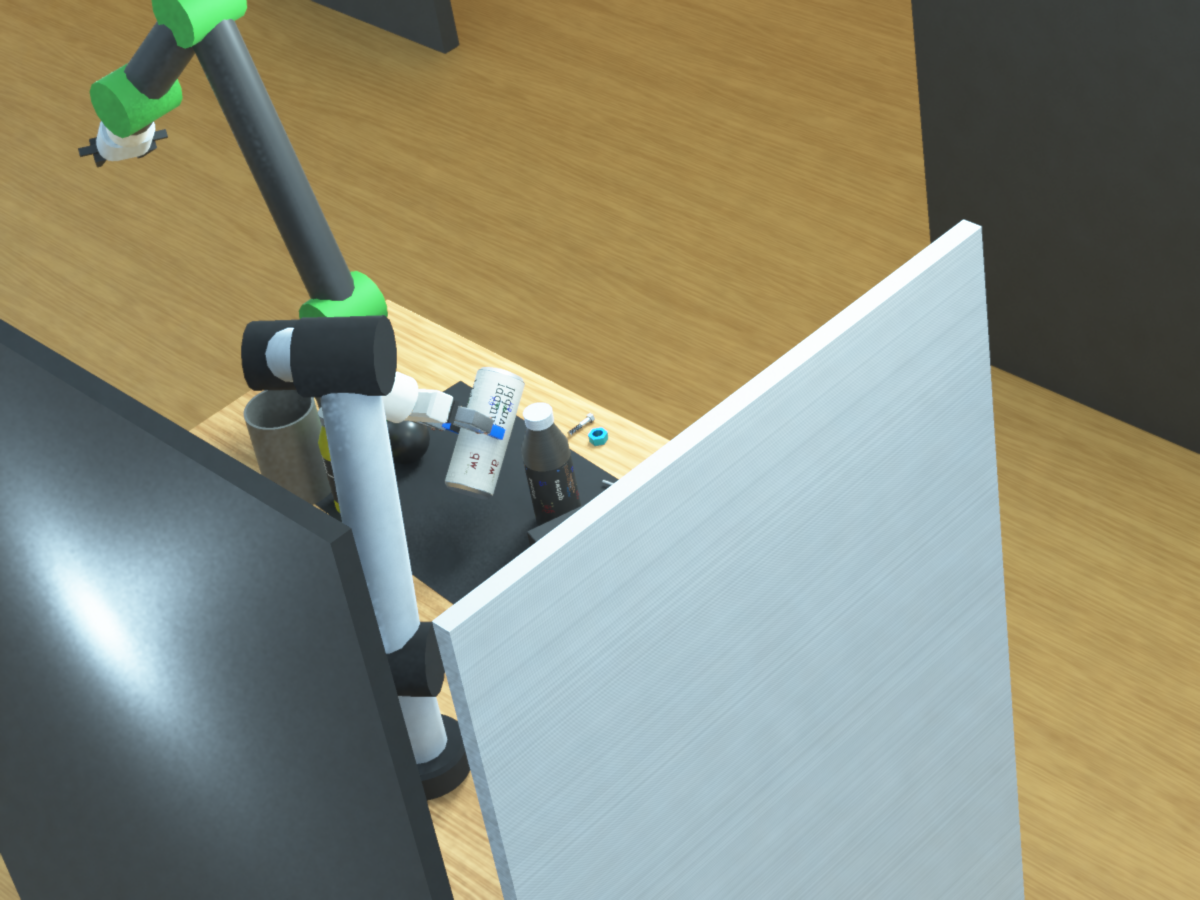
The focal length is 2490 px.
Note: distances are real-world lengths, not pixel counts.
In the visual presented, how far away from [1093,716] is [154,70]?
5.415 feet

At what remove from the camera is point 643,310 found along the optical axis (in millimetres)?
4456

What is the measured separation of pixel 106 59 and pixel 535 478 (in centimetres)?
319.0

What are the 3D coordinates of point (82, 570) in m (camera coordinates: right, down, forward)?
(-0.455, 0.106, 2.188)

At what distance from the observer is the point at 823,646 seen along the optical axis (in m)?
2.278

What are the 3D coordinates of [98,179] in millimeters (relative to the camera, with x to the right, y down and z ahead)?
(-1027, -554, 5103)

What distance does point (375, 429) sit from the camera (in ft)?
7.224

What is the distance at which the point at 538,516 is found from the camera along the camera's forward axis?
2.660 m

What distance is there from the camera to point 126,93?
8.774ft

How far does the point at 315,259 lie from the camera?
2.732m

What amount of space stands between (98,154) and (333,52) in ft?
8.324

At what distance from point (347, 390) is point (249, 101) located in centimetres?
60.0

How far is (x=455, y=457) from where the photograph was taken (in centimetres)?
263.9

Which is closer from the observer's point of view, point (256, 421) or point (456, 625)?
point (456, 625)

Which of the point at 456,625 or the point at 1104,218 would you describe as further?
the point at 1104,218

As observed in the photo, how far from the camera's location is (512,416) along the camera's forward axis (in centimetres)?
265.1
